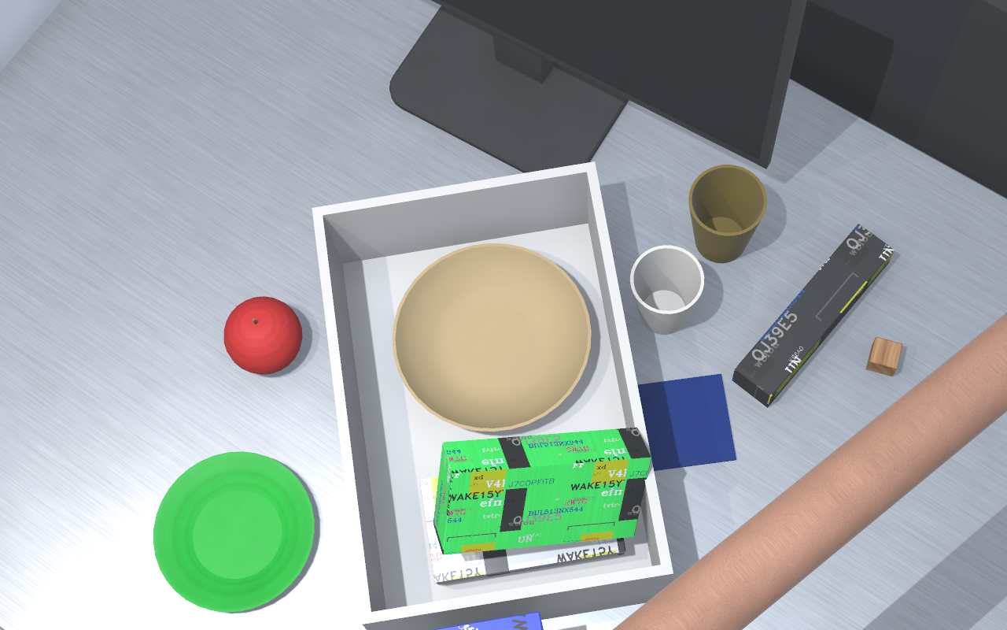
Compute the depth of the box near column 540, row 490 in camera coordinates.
Roughly 1.32 m.
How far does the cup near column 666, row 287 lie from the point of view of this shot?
Roughly 1.52 m.
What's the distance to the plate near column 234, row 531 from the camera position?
Roughly 1.46 m.
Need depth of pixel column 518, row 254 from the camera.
Roughly 1.51 m.
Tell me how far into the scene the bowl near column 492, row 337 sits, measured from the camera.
Roughly 1.51 m.
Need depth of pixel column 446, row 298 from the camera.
Roughly 1.52 m.
